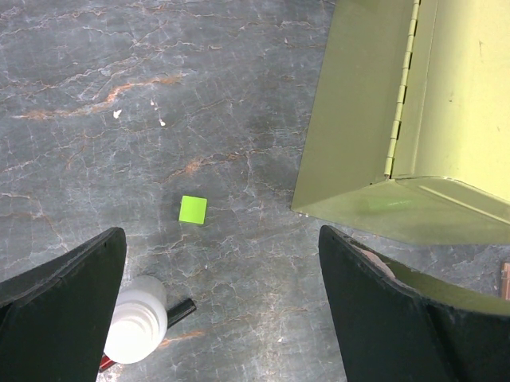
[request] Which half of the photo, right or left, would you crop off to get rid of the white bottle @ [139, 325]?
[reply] Left.
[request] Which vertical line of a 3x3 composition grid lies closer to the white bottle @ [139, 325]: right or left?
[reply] Left.
